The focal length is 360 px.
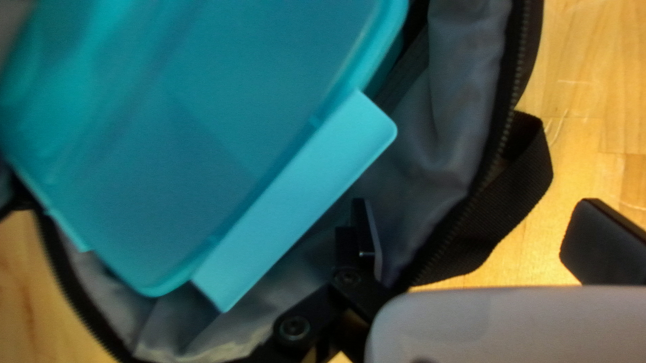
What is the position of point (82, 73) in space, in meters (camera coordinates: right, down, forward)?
(-0.106, -0.053, 0.158)

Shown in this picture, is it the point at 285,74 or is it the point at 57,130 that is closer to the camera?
the point at 285,74

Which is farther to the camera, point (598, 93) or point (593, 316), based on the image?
point (598, 93)

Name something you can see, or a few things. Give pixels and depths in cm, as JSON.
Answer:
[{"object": "black strap", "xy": [511, 195], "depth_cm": 18.3}]

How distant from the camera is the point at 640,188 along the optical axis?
17.7 centimetres

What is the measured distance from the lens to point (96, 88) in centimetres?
15.8

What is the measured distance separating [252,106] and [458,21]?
8.5 centimetres

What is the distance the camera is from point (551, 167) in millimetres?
185

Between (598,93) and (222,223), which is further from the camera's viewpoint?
(598,93)

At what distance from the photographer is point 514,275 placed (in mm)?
203

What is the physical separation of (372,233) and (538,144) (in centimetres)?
11.6

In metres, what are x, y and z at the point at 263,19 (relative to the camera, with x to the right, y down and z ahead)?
(-0.021, -0.064, 0.132)

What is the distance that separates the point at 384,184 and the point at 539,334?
0.095 m

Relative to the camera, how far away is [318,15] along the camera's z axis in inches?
4.93

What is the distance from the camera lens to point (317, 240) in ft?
0.576

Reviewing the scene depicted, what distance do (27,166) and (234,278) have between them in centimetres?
12.3

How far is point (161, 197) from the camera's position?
153mm

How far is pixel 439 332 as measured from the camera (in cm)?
7.1
